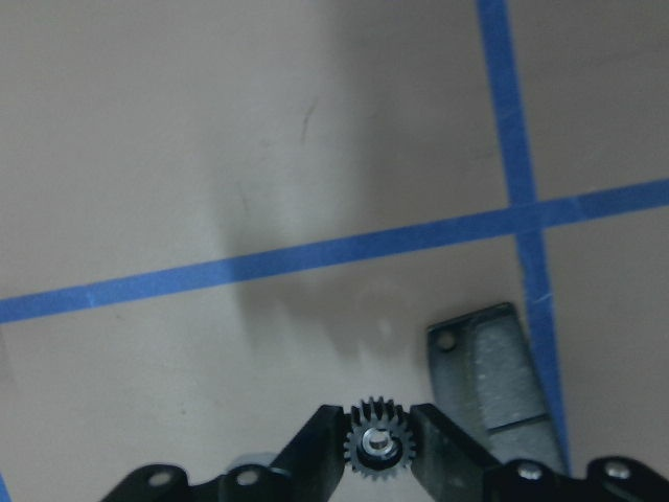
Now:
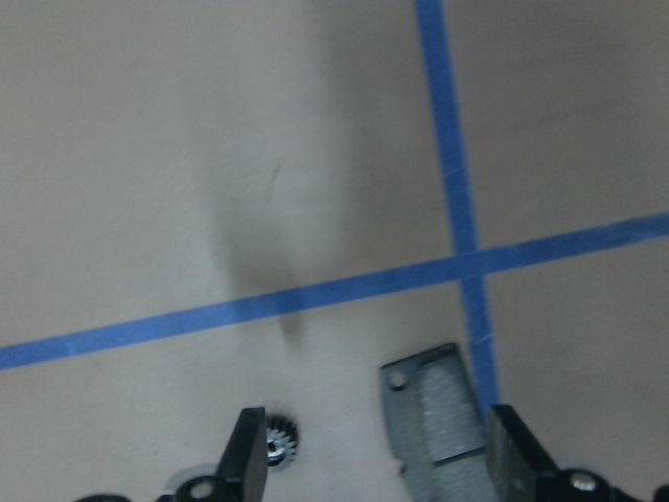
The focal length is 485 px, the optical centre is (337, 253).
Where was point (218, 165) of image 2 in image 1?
[250, 100]
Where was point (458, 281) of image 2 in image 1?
[514, 235]
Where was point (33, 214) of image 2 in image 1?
[50, 155]
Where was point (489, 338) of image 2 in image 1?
[549, 298]
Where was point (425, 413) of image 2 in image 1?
[479, 377]
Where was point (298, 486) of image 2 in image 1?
hidden
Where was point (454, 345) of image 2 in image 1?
[509, 305]
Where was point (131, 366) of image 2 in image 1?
[156, 321]
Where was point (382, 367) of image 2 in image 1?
[429, 326]
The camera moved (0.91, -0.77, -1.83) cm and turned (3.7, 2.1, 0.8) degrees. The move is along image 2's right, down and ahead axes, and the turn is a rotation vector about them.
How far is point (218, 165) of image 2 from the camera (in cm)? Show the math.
Same point in image 1: (250, 100)
Lens distortion: small
Without the rotation = (250, 100) rotated by (-3.7, -2.1, -0.8) degrees = (231, 134)
Shift in y = 134 - 165 = -31 px
Pixels from centre = 134 - 253 = -119 px
Depth = (focal length * move down - pixels from centre * move ahead) / shift = (485 * (-0.77) - (-119) * (-1.83)) / (-31) = (-373.45 - 217.77) / (-31) = -591.22 / (-31) = 19.1 cm
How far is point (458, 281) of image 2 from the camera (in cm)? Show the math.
Same point in image 1: (514, 235)
Lens distortion: small
Without the rotation = (514, 235) rotated by (-3.7, -2.1, -0.8) degrees = (494, 264)
Shift in x = 494 - 458 = 36 px
Pixels from centre = 494 - 337 = 157 px
Depth = (focal length * move right - pixels from centre * move ahead) / shift = (485 * 0.91 - 157 * (-1.83)) / 36 = (441.35 - (-287.31)) / 36 = 728.66 / 36 = 20.2 cm
